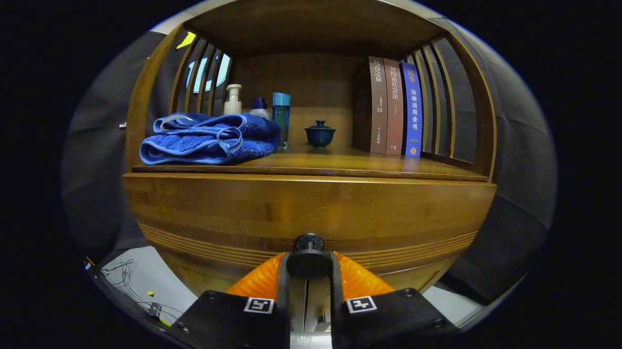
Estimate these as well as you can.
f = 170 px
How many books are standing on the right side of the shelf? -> Three books
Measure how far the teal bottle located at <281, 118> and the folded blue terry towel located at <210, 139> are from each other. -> Around 215 mm, point to point.
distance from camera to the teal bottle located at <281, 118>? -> It's 346 mm away.
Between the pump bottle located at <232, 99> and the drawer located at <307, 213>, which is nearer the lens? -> That would be the drawer.
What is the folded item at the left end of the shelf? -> It is a blue towel.
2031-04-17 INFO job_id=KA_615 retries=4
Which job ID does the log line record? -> KA_615
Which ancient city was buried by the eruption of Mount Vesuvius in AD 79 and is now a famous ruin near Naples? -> The city was Pompeii.
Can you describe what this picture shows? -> A robot gripper with orange fingers is in front of a wooden cabinet whose shelf holds a folded blue towel, some bottles, a small lidded cup and a few upright books.
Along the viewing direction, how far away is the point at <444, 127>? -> It's 257 mm away.
